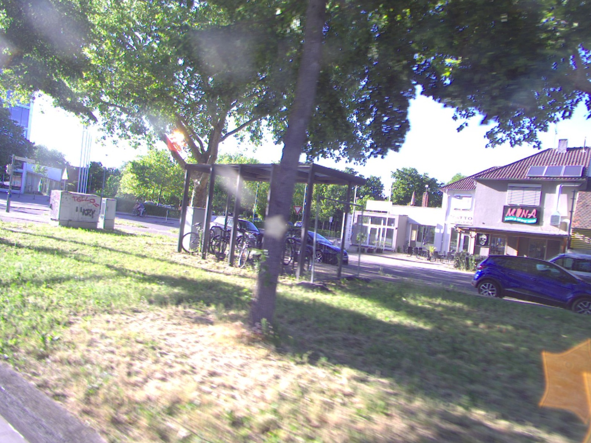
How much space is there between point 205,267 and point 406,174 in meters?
73.8

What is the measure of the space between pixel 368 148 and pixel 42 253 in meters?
7.50

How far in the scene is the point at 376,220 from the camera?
4304cm

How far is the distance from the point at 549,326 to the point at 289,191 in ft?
18.4

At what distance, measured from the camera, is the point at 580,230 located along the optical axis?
63.2ft

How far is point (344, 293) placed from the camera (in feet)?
25.6

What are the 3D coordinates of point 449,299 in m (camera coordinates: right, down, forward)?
(3.44, 1.68, 7.89)

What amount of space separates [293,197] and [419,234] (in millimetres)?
44324

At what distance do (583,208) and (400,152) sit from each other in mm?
23244

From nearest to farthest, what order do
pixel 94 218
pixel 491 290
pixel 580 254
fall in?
pixel 491 290, pixel 94 218, pixel 580 254

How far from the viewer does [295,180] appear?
4.07 meters

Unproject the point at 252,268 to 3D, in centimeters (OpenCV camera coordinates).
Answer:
(-111, 121, 966)

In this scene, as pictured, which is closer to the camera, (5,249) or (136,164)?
(5,249)

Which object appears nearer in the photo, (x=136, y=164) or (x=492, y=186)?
(x=492, y=186)

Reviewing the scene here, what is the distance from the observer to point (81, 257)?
866 centimetres

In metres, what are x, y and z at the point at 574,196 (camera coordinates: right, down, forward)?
(15.72, -1.38, 19.62)

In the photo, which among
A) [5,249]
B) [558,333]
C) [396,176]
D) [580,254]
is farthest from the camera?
[396,176]

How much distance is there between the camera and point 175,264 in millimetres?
9126

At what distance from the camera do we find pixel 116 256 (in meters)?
9.48

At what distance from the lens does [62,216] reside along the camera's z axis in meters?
14.9

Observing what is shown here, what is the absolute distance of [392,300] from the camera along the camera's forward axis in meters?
7.33

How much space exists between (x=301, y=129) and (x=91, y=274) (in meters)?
4.66

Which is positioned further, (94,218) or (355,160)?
(94,218)
